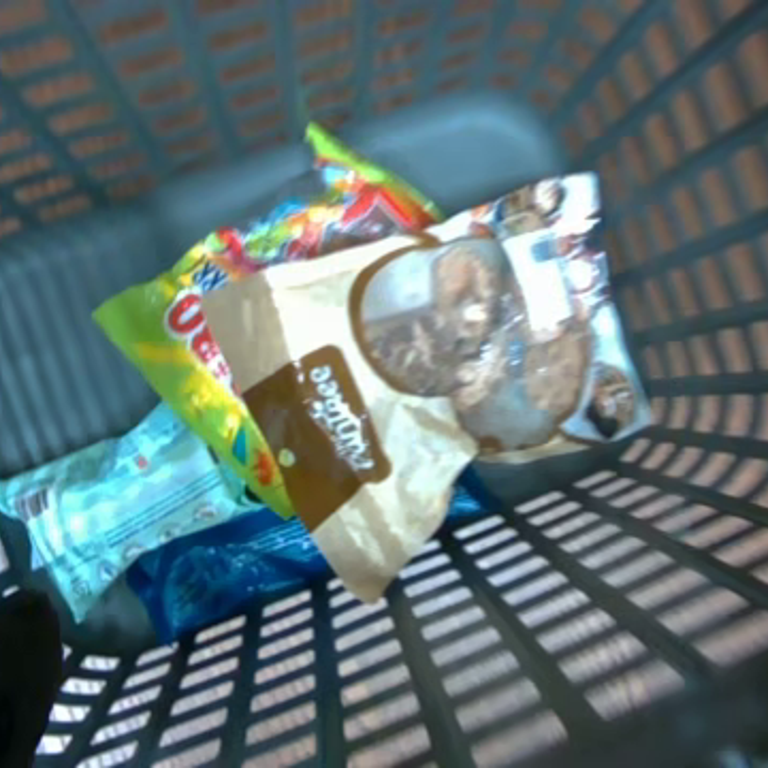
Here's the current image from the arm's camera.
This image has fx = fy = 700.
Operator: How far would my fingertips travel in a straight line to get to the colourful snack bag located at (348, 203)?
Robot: around 308 mm
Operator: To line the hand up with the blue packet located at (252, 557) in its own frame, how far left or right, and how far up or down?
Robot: 82 mm left, 162 mm down
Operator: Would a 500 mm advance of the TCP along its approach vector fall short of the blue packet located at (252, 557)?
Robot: no
